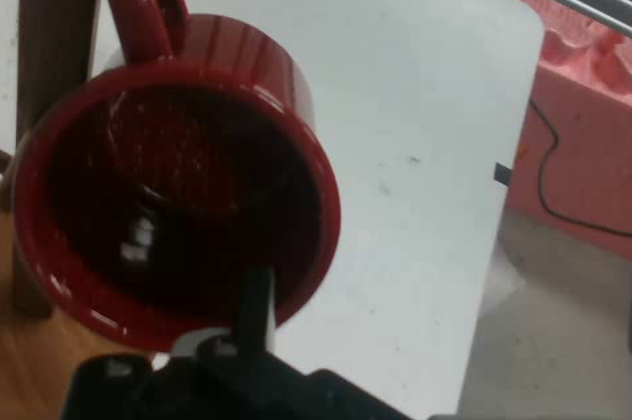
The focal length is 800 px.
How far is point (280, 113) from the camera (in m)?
0.23
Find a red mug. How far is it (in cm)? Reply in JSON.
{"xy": [178, 174], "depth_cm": 33.4}
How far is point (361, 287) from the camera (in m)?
0.54
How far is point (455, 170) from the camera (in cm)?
62.4
